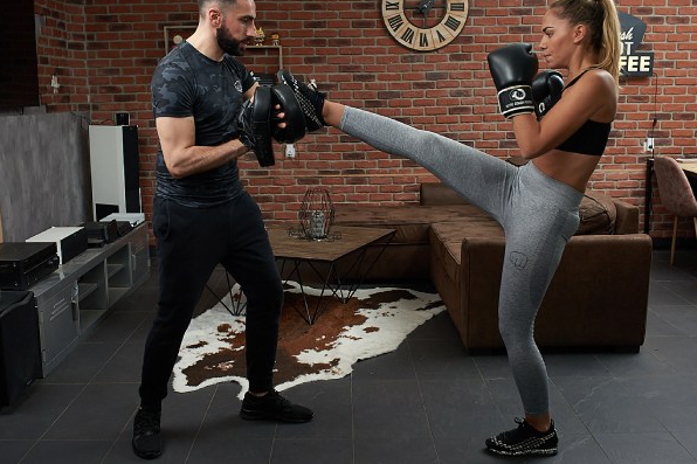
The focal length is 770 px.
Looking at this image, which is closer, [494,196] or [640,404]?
[494,196]

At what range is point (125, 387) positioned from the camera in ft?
11.1

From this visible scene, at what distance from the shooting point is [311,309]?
14.7ft

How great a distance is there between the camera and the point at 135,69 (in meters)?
5.96

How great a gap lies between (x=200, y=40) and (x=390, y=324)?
84.2 inches

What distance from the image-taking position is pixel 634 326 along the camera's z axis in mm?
3705

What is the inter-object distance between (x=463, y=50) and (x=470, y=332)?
2953 millimetres

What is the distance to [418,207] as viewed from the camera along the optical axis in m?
5.61

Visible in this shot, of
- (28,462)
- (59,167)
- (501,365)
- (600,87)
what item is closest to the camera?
(600,87)

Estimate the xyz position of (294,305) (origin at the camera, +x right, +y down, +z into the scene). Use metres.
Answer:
(-0.32, 0.44, 4.56)

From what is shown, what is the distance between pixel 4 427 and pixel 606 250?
269cm

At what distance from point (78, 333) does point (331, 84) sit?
2.93 m

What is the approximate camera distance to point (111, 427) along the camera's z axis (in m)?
2.96

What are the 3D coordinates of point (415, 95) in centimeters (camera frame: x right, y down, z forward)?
(52, -107, 602)

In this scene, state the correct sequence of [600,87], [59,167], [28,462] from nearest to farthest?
[600,87], [28,462], [59,167]

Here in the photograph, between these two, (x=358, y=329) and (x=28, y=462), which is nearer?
(x=28, y=462)

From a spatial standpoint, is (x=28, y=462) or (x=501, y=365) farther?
(x=501, y=365)

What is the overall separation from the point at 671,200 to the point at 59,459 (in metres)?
4.24

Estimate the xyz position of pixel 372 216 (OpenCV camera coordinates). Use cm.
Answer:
(16, -10, 530)

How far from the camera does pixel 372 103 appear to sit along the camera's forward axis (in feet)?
19.7

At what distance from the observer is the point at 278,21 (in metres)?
5.89

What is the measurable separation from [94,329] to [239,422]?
1.54 meters

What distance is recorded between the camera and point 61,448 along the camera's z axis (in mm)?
2778
